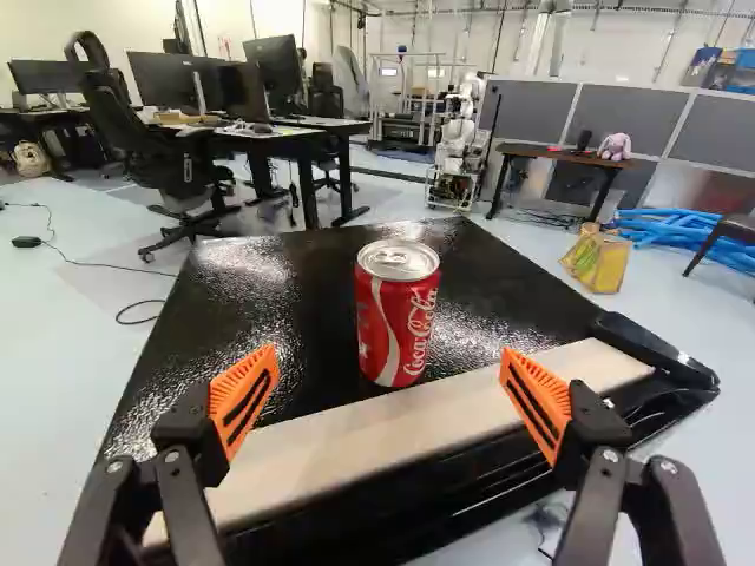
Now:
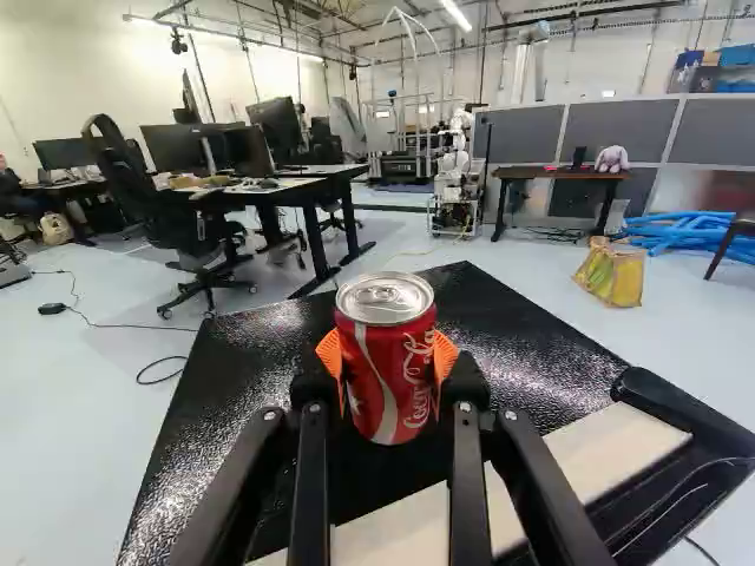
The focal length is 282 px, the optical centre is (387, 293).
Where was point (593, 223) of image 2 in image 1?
[587, 211]
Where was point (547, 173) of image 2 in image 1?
[550, 154]
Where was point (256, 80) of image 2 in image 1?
[255, 16]
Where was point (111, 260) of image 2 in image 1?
[89, 197]
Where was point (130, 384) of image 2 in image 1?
[109, 323]
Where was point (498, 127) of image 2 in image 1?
[508, 100]
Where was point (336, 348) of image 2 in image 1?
moved
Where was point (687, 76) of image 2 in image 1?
[702, 70]
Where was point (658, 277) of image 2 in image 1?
[640, 269]
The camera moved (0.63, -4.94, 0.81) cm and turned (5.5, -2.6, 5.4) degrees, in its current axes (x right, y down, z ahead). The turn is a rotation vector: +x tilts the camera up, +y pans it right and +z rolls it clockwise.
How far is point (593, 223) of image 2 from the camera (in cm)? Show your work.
Same point in image 1: (587, 211)
Lens distortion: small
With the camera's turn undone = (587, 211) rotated by (-5.5, 2.6, -5.4) degrees = (594, 218)
Disparity in y = 218 - 223 = -5 px, too small to triangulate
Depth ~ 294.0 cm
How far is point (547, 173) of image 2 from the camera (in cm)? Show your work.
Same point in image 1: (550, 154)
Lens distortion: small
With the camera's turn undone = (550, 154) rotated by (-5.5, 2.6, -5.4) degrees = (547, 168)
Disparity in y = 168 - 173 = -5 px, too small to triangulate
Depth ~ 248.1 cm
